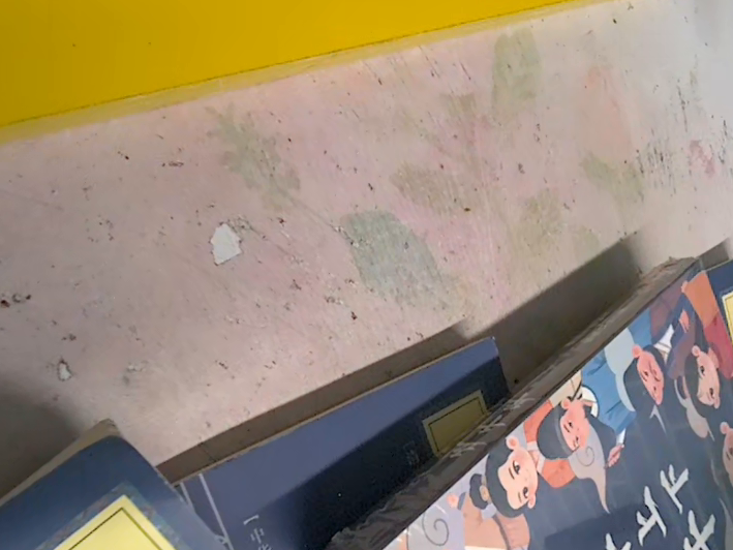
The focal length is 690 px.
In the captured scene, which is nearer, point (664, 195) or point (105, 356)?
point (105, 356)

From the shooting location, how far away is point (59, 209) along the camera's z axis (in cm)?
21.6

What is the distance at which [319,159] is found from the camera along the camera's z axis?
26.5cm

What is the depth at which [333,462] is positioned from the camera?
0.225 metres

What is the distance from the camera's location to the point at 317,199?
261mm

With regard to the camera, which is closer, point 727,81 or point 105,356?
point 105,356

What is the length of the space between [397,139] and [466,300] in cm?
6.5

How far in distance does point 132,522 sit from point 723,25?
1.509ft

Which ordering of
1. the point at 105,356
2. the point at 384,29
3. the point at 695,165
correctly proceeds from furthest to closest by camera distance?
the point at 695,165
the point at 384,29
the point at 105,356

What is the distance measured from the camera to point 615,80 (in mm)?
378

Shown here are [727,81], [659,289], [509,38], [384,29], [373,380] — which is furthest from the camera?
[727,81]

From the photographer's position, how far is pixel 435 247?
0.934 feet

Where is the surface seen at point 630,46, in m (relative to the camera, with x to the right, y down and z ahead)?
(0.148, -0.116, 0.393)

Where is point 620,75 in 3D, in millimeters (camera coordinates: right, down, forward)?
(139, -98, 381)

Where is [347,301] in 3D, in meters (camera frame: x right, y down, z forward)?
(-0.005, 0.011, 0.257)

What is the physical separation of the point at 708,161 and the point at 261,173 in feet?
0.975

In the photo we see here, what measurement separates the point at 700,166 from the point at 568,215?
13.3cm

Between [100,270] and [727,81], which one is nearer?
[100,270]

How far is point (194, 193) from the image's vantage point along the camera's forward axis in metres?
0.237

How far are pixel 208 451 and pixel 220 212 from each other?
0.233 ft

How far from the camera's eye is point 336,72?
27.9 cm

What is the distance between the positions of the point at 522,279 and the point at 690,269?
0.089 meters

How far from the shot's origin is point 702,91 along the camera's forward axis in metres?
0.428
